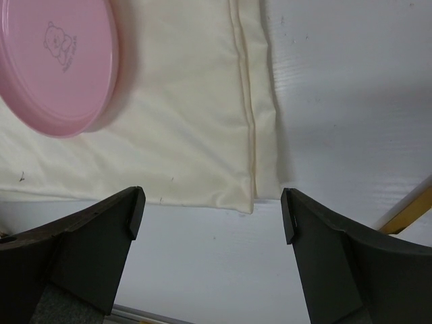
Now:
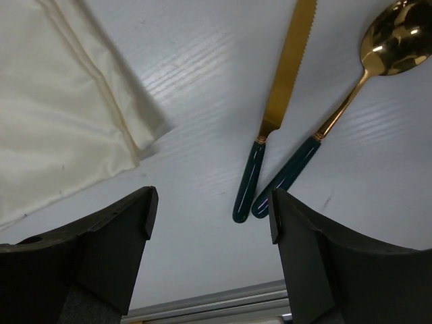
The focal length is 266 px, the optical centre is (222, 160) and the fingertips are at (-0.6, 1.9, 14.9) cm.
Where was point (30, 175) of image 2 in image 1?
[138, 172]
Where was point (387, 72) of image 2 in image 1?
out of view
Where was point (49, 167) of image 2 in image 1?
[159, 173]
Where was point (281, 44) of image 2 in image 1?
out of view
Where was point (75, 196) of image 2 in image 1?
[173, 208]
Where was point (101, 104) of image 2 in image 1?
[243, 149]
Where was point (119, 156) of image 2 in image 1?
[235, 196]
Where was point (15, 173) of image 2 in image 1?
[124, 165]
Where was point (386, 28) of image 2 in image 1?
out of view
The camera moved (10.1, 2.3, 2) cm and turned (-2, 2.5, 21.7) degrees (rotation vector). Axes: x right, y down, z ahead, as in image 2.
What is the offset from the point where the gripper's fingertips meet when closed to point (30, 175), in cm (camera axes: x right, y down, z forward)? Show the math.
Same point in image 1: (138, 172)
Lens distortion: small
Without the rotation = (138, 172) rotated by (2, -2.5, -21.7) degrees = (134, 196)
Shift in x = 134 - 30 = 104 px
Pixels from centre = 134 - 222 = -88 px
Depth = (focal length · move right - pixels from centre · move ahead) / shift = (266 · 10.1 - (-88) · 2) / 104 = (2686.6 - (-176)) / 104 = 2862.6 / 104 = 27.5 cm
Right of the camera ≈ -20.1 cm
Down from the camera ≈ 1.7 cm
From the fingertips = (right, down, depth) - fingertips = (-20.1, 1.7, 27.5) - (-0.6, 1.9, 14.9) = (-19.5, -0.2, 12.6) cm
Between the fingers? no
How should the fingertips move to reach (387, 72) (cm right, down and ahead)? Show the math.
Same point in image 1: out of view, so can't triangulate
Depth by eye ≈ 16.6 cm
Right of the camera ≈ 10.5 cm
Down from the camera ≈ -5.5 cm
From the fingertips = (right, down, depth) - fingertips = (10.5, -5.5, 16.6) - (-0.6, 1.9, 14.9) = (11.1, -7.4, 1.7) cm
Between the fingers? no
